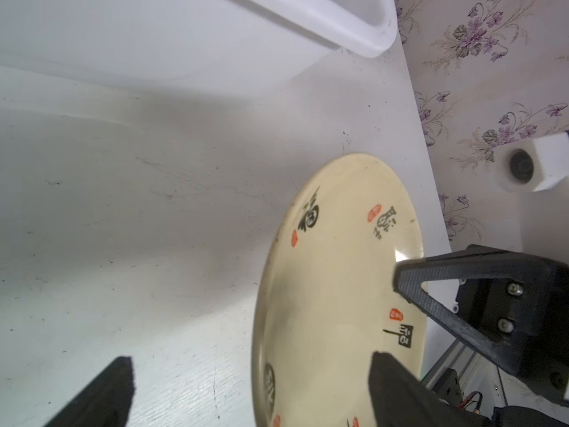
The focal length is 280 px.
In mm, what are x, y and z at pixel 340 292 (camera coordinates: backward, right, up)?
(-161, 31, -42)

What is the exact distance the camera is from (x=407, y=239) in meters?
0.191

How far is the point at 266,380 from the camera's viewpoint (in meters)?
0.096

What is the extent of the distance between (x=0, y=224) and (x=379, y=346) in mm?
238

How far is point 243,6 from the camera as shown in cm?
13.3

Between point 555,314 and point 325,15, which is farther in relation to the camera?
point 555,314

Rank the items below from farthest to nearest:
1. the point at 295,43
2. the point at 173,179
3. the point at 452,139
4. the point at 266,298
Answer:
1. the point at 452,139
2. the point at 173,179
3. the point at 295,43
4. the point at 266,298

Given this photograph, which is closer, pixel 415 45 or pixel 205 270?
pixel 205 270

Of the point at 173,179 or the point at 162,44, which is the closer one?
the point at 162,44

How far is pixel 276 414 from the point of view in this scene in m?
0.104

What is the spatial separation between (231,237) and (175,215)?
55 millimetres

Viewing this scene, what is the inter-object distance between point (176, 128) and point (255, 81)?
78mm

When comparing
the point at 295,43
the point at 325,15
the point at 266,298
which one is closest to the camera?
the point at 266,298

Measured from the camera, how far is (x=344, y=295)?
0.163 meters

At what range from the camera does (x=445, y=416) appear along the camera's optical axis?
0.232 ft

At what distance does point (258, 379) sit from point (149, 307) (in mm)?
137

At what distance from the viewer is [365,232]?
17.0cm

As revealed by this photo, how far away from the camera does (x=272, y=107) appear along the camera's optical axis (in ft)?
1.028

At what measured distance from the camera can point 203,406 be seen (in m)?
0.209

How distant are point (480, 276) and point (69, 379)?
26.2 cm

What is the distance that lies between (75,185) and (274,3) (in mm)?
160

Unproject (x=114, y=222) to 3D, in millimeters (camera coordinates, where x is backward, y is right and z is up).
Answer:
(-184, -121, -6)

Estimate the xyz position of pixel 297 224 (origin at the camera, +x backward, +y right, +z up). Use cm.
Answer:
(-11.1, 0.4, -0.4)
